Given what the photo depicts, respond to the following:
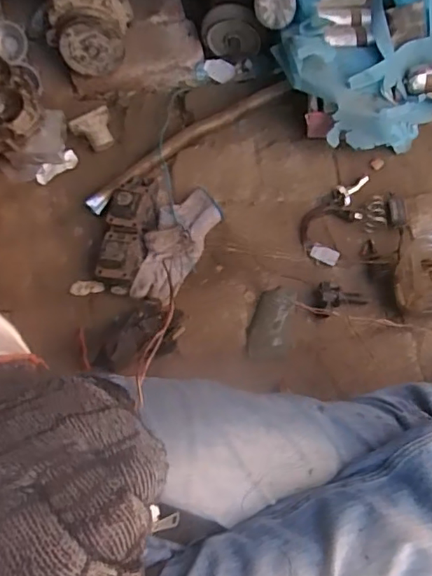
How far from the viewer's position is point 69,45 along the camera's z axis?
3.055 feet

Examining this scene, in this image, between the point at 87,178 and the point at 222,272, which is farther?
the point at 87,178

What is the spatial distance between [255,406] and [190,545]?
14.7 cm

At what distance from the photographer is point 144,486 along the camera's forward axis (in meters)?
0.18

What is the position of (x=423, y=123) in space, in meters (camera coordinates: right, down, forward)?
(0.362, -0.280, 0.896)

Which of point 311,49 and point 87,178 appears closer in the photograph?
point 311,49

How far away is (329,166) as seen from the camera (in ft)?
2.97

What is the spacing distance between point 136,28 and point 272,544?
36.06 inches

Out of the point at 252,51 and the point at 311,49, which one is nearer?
the point at 311,49

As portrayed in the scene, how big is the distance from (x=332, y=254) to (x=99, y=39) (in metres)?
0.51

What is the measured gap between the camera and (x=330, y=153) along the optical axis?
914mm

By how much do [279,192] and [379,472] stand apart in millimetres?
531

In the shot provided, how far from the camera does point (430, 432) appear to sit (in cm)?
50.5

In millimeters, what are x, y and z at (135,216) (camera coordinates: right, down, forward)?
(-117, -107, 874)

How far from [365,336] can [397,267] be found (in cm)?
12.0

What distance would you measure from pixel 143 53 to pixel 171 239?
0.35 metres

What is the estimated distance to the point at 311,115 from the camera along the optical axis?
88.4 cm

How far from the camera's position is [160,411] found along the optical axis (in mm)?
504

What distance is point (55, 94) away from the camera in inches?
40.73

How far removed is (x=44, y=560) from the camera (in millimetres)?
149

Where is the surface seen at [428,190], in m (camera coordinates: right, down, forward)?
(0.363, -0.162, 0.871)
